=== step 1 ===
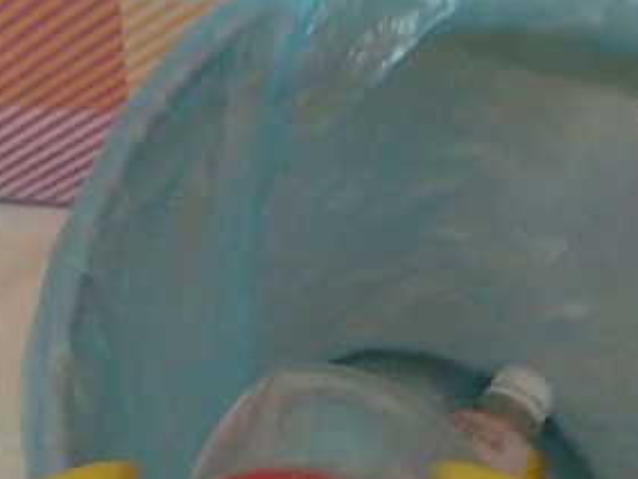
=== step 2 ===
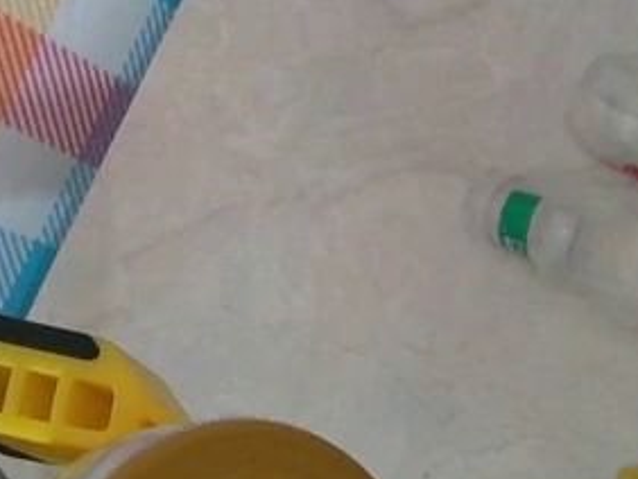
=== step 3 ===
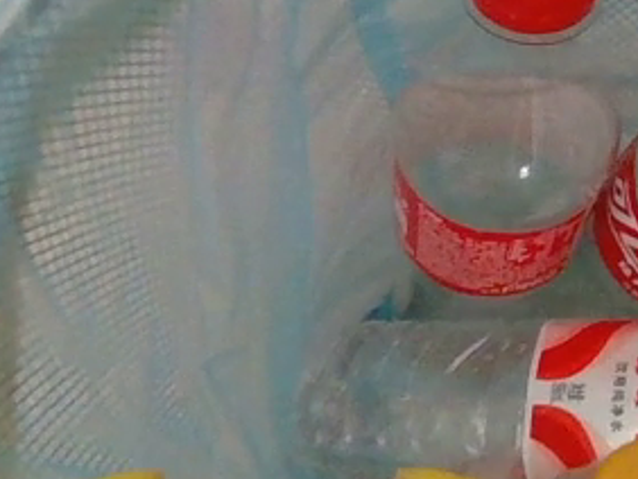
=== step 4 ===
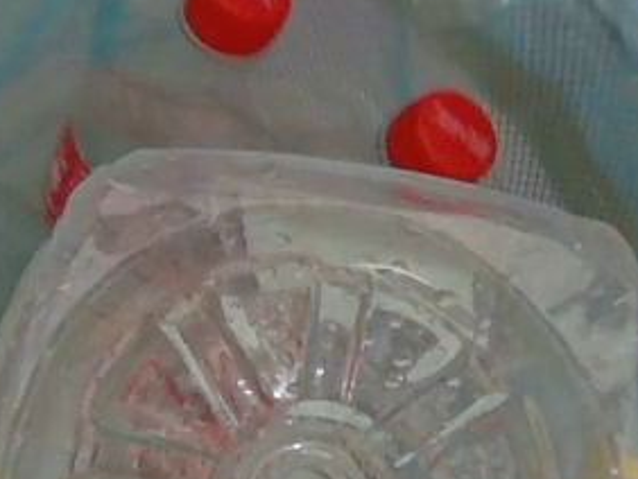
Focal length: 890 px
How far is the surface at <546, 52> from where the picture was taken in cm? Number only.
26

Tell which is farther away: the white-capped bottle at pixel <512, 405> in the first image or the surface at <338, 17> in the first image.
white-capped bottle at pixel <512, 405> in the first image

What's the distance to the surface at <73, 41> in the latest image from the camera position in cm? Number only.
29

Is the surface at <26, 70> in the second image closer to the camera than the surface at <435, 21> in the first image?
no

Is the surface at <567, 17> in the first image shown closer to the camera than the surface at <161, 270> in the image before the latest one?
no

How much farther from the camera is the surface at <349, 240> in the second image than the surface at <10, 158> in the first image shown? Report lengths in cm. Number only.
8

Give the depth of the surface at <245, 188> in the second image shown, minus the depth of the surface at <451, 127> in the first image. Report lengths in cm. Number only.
33

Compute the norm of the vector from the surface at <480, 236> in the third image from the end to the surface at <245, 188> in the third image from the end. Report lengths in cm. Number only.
23

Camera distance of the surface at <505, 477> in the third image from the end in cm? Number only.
46

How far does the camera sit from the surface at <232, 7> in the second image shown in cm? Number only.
74

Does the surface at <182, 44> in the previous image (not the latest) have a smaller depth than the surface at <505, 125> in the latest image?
yes

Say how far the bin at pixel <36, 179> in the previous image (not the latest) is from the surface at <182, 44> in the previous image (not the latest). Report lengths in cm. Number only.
5

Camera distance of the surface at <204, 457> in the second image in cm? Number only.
10

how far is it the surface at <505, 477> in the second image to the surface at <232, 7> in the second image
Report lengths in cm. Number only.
45

